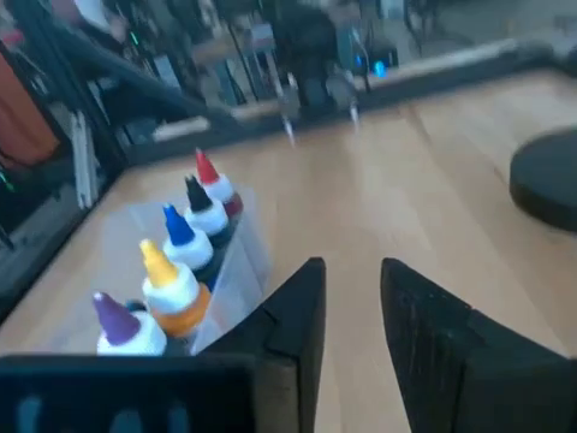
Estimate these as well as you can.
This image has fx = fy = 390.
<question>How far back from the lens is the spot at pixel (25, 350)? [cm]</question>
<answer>Looking through the camera, the spot at pixel (25, 350) is about 36.3 centimetres away.</answer>
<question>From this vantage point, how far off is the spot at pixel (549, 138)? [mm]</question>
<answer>From the viewpoint of this photo, the spot at pixel (549, 138) is 359 millimetres away.</answer>
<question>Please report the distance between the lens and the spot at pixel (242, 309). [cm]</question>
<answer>The spot at pixel (242, 309) lies at roughly 27.3 centimetres from the camera.</answer>
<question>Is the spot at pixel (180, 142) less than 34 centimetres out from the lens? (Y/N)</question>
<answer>N.</answer>
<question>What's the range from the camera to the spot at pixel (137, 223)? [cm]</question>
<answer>Seen from the camera, the spot at pixel (137, 223) lies at a depth of 36.4 centimetres.</answer>
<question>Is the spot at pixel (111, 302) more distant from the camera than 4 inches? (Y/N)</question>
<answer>Y.</answer>
